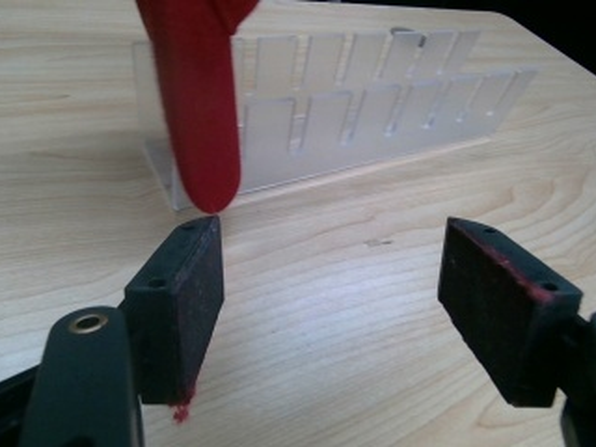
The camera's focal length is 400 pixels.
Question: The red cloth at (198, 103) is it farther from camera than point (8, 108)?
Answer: no

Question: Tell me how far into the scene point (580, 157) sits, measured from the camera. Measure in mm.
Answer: It's roughly 379 millimeters from the lens.

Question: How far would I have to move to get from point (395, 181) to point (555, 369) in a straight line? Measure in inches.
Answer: About 9.1 inches, straight-line.

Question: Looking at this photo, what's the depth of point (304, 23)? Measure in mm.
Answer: Roughly 440 millimeters from the viewpoint.

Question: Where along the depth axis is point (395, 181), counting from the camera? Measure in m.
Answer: Its depth is about 0.294 meters.

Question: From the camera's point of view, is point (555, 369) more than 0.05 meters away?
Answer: yes

